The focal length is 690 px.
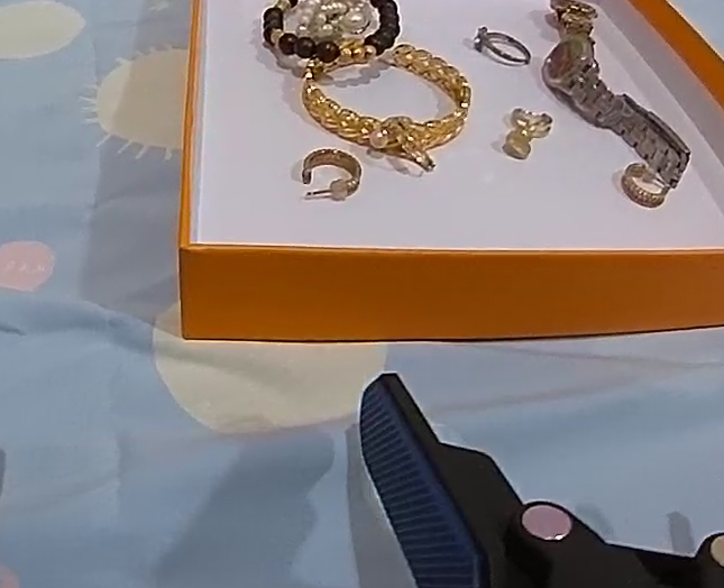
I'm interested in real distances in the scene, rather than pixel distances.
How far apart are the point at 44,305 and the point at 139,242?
0.105ft

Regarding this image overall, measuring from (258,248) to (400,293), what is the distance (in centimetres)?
3.5

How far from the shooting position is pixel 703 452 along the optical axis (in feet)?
0.534

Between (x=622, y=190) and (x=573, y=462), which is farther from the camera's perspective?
(x=622, y=190)

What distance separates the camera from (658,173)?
0.774 feet

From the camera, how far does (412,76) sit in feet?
0.820

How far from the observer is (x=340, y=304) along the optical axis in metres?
0.155

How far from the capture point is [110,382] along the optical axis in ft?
0.491

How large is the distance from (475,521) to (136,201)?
0.459ft

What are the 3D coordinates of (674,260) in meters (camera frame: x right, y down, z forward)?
(0.079, -0.006, 0.161)

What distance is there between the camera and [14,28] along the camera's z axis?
0.236m

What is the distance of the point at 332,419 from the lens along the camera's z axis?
15.5 centimetres

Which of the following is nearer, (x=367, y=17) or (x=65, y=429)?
(x=65, y=429)

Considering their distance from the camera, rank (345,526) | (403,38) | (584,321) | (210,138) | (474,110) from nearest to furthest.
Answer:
1. (345,526)
2. (584,321)
3. (210,138)
4. (474,110)
5. (403,38)

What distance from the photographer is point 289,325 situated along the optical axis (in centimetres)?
15.9

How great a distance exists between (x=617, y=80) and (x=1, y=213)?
0.812 ft

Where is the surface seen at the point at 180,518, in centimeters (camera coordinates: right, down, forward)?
(-3.5, 4.7, 13.4)

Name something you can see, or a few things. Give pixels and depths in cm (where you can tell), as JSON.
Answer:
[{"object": "silver ring", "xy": [501, 45]}, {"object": "gold chain bracelet", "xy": [388, 104]}, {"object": "gold hoop earring", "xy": [323, 174]}, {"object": "orange shallow box", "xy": [512, 278], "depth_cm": 15.7}, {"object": "metal watch", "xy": [602, 93], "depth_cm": 24.3}]
